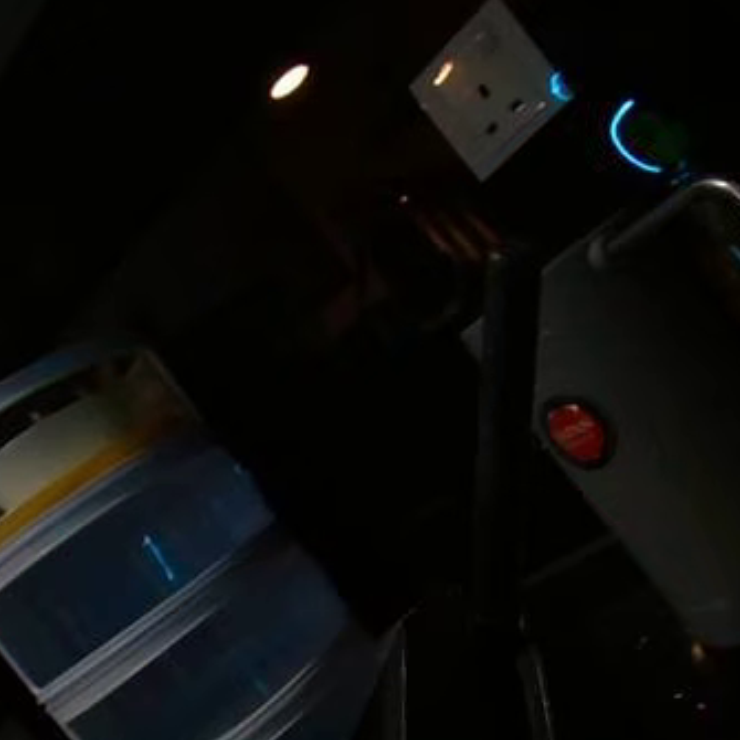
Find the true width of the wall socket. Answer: 0.079 m
